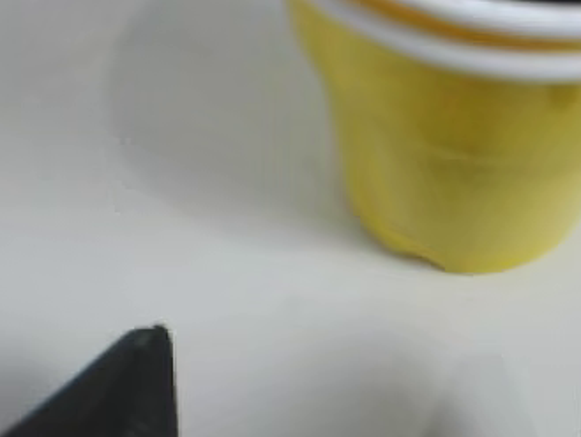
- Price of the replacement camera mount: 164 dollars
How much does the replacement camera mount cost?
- 164 dollars
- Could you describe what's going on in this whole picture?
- This is a blurry close-up of a pale, plain surface with a yellow container with a white rim standing toward the upper right. A soft shadow falls on the surface to its left. A dark pointed shape pokes in at the lower left, and a faint pale shape shows at the lower right.
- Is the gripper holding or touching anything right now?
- No, the gripper doesn't appear to be holding or touching anything.
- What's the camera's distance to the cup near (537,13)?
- Approx. 8.0 centimeters
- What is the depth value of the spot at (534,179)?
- Approx. 11.5 centimeters
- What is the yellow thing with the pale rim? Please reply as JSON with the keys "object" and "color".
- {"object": "cup", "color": "yellow"}
